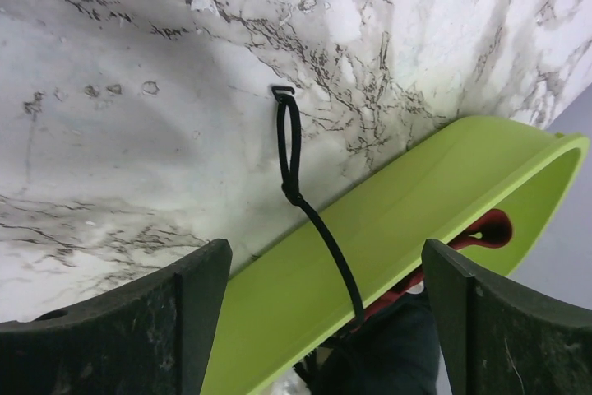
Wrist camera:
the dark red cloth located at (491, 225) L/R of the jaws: Right
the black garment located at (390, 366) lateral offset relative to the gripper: Right by 4.3 cm
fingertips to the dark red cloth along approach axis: 8.8 cm
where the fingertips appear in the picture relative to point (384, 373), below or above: Above
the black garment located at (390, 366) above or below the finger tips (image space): Below
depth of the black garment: 26.1 cm
